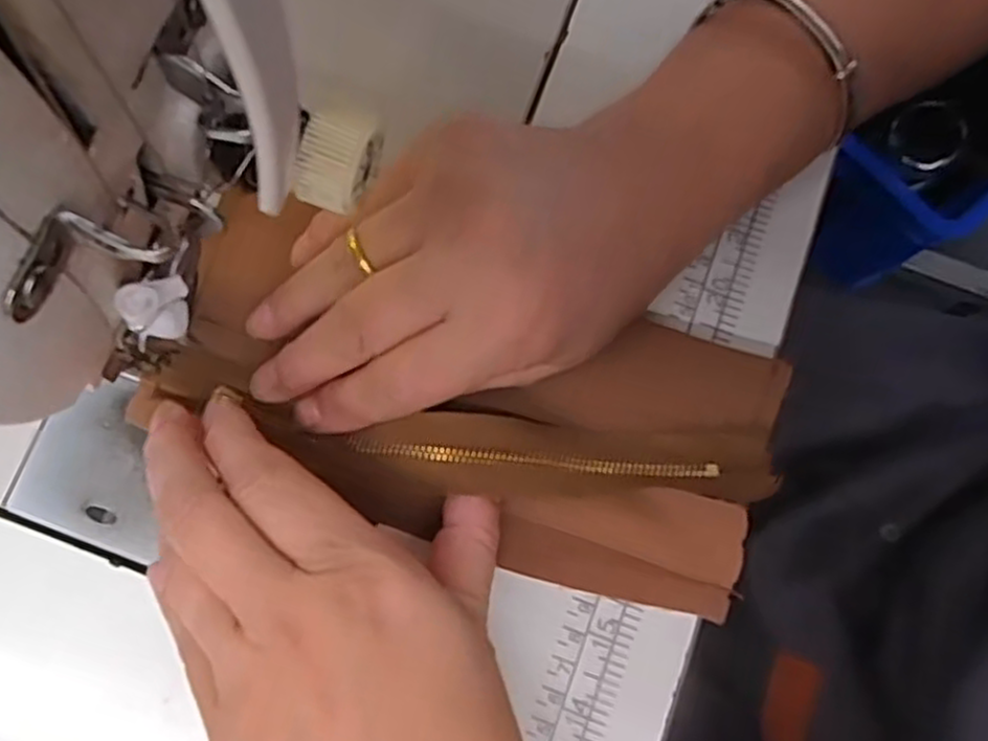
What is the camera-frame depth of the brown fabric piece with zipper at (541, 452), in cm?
26.5
